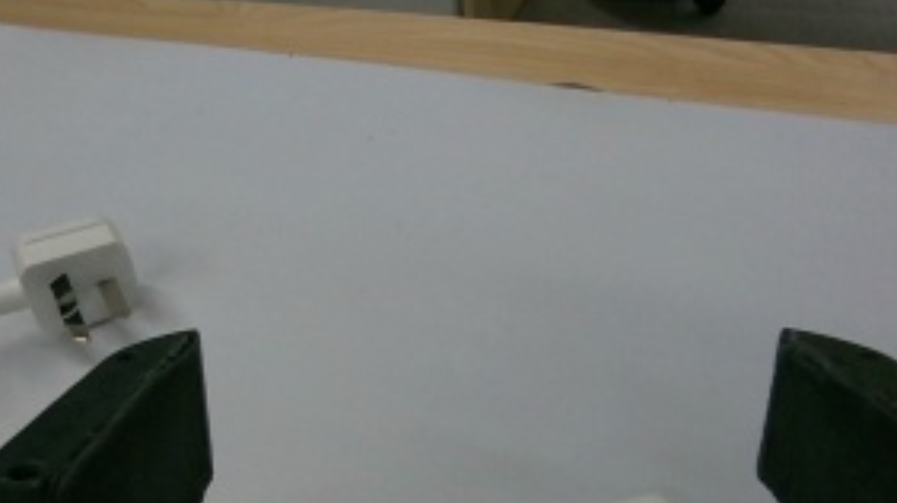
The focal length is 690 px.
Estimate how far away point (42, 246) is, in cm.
23.1
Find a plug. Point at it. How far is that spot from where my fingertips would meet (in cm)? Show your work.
Where the fingertips would meet: pixel (479, 371), depth ~ 11.2 cm
Plug: pixel (71, 259), depth ~ 23.1 cm
Ahead = object depth - fingertip depth = 23.1 - 11.2 = 11.9 cm
Right of the fingertips ~ -12.7 cm
Down from the fingertips ~ -2.9 cm
Straight-line distance = sqrt(ahead**2 + right**2 + down**2) = sqrt(11.9**2 + (-12.7)**2 + (-2.9)**2) = 17.6 cm
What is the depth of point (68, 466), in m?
0.067
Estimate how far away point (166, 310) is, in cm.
25.5
